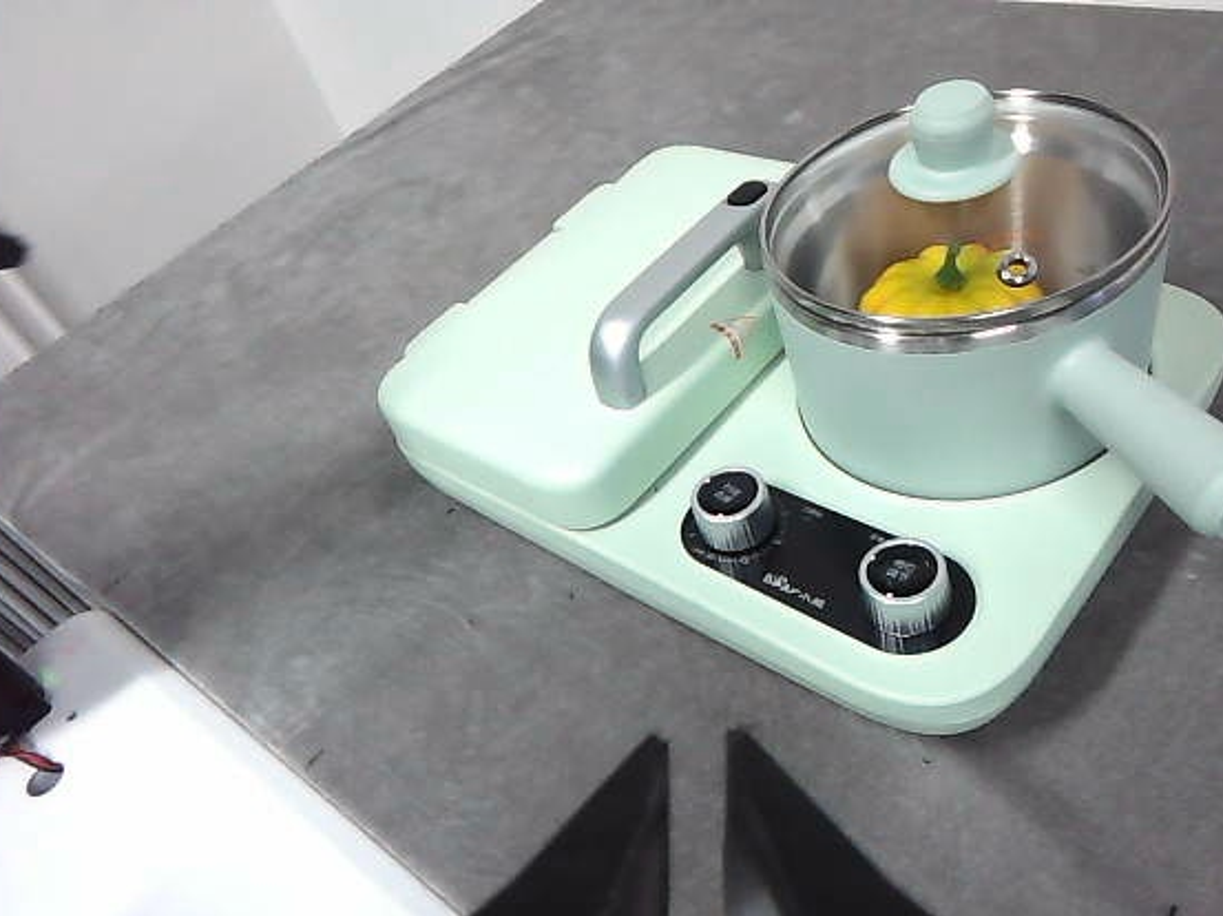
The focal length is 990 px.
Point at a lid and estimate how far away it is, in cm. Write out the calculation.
Position in the image: (1044, 178)
Edges: (765, 244), (1169, 182)
Apparent size = √((1169 − 765)² + (244 − 182)²) = 409 px
Real size ≈ 15.2 cm
Depth = focal length × real size / apparent size = 990 × 15.2 / 409 = 36.8 cm
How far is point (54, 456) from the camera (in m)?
0.706
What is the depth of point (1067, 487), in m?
0.404
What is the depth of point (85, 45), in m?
1.280
